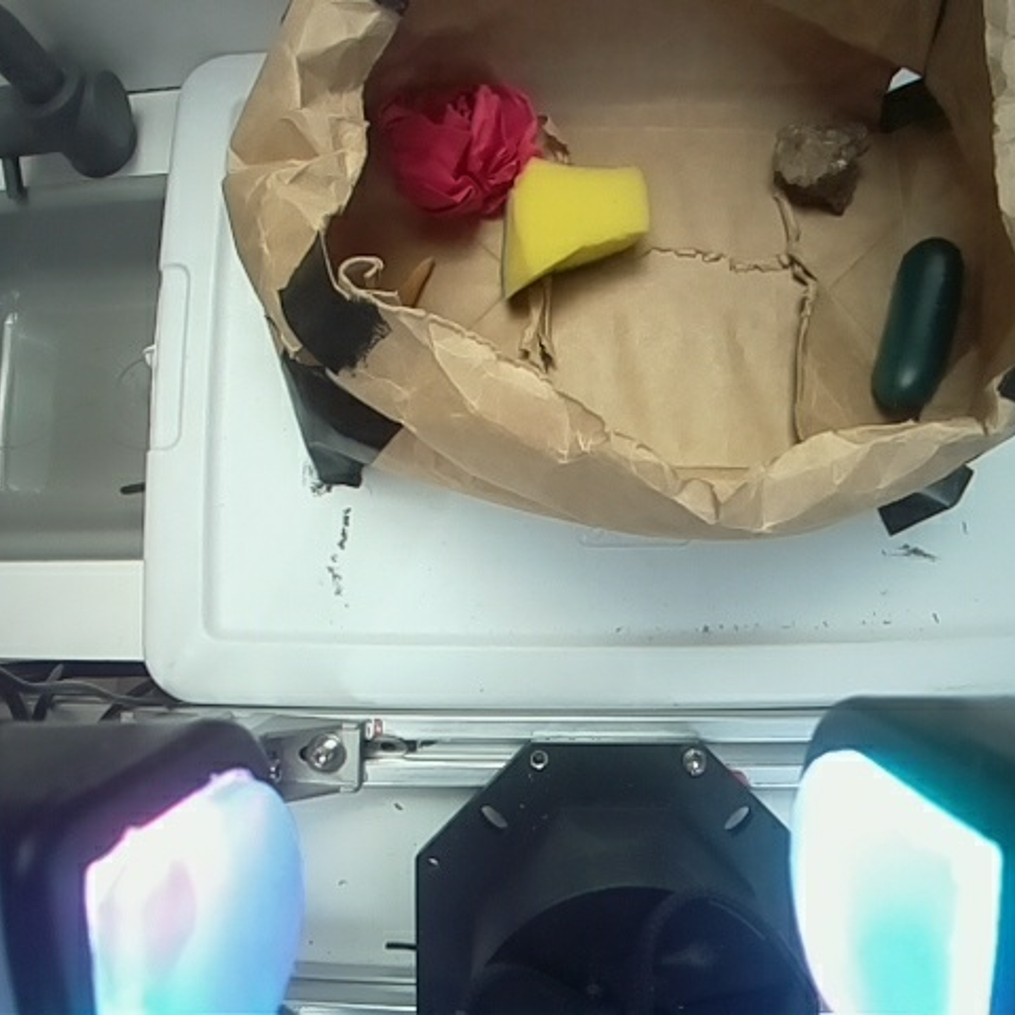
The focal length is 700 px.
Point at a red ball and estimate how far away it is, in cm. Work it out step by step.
Pixel: (462, 144)
Edge pixels: (379, 150), (540, 150)
Apparent size = 540 - 379 = 161 px
Physical size ~ 6.3 cm
Distance = focal length * physical size / apparent size = 700 * 6.3 / 161 = 27.4 cm
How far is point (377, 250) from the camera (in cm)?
29.7
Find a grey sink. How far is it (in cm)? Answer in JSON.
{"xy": [24, 423], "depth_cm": 32.2}
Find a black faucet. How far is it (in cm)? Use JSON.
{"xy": [87, 125], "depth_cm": 29.4}
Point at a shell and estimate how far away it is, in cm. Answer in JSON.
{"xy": [419, 273], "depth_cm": 29.0}
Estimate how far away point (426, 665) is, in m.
0.283
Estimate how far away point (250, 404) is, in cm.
29.6
